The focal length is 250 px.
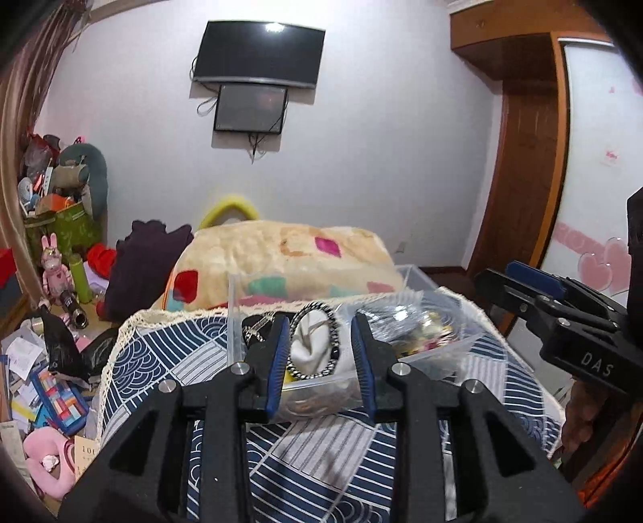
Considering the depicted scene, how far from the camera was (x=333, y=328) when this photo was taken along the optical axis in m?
0.20

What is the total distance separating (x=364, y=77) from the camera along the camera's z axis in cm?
125.9

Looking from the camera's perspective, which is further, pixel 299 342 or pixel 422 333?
pixel 422 333

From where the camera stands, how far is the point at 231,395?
64 millimetres

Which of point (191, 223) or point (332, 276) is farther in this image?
point (191, 223)

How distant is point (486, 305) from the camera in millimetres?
1661

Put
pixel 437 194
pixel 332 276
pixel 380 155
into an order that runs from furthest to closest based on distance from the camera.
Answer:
pixel 437 194, pixel 380 155, pixel 332 276

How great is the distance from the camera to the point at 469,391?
61mm

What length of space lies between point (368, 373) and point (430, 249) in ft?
7.06

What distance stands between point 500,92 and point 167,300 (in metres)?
2.86

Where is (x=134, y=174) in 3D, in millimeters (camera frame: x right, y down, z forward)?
(-1150, -525, 1130)

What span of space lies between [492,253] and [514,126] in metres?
1.19

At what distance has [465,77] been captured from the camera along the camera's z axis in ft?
4.52

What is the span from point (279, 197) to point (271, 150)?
300 millimetres

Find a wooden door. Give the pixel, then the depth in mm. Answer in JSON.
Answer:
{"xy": [523, 169], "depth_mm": 1435}

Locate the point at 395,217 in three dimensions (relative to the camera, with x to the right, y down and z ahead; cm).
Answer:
(54.8, -31.7, 177.6)

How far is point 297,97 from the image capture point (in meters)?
1.23

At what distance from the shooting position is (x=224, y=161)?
1290mm
